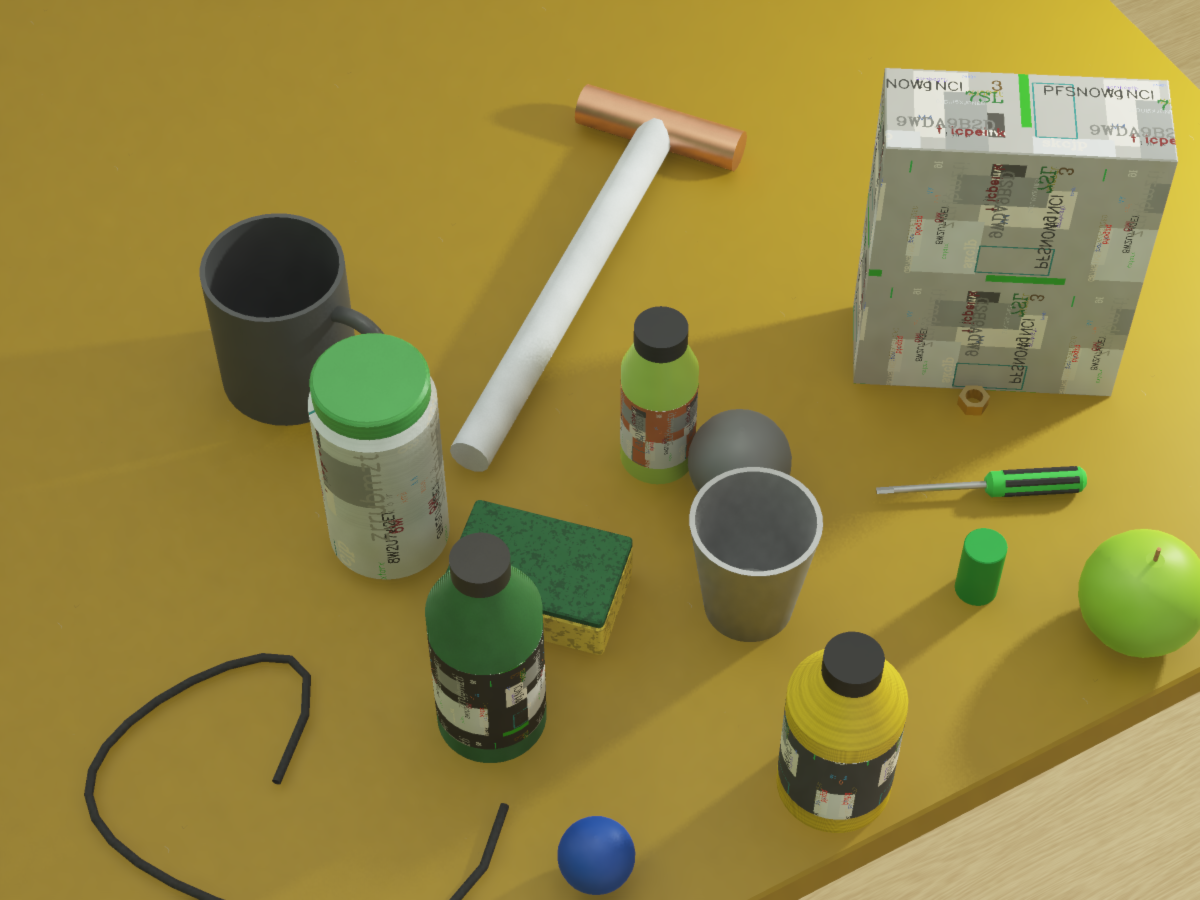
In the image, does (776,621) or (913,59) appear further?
(913,59)

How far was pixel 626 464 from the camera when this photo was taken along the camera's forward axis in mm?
1327

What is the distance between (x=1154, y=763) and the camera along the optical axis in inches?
87.37

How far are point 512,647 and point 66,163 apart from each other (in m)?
0.543

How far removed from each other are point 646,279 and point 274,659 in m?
0.348

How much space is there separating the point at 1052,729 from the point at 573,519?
0.294 m

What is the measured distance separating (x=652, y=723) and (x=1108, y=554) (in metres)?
0.262

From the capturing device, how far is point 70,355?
1.385 m

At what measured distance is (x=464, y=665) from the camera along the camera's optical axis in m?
1.139

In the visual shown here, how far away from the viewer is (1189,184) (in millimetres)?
1469

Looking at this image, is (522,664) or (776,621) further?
(776,621)

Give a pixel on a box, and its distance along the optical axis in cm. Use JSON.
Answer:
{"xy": [1009, 229], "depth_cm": 125.4}

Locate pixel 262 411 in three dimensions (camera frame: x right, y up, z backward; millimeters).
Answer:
(-199, 23, -1344)

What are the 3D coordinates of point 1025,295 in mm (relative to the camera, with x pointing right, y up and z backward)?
(242, 88, -1296)

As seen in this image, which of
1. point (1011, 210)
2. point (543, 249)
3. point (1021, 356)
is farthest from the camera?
point (543, 249)

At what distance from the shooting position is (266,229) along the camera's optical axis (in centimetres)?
133.1

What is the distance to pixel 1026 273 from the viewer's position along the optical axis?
4.204 feet

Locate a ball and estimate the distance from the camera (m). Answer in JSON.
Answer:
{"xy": [596, 855], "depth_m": 1.141}

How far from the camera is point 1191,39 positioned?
2.832 meters
